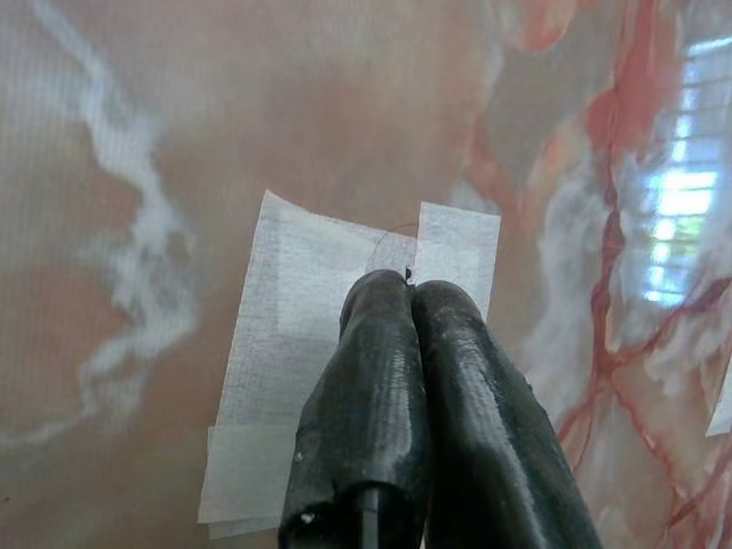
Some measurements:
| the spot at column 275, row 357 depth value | 11.6 cm |
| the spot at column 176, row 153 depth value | 9.9 cm |
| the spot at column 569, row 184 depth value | 15.9 cm |
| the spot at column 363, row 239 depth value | 12.5 cm |
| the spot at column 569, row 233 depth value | 16.3 cm |
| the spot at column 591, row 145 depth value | 16.1 cm |
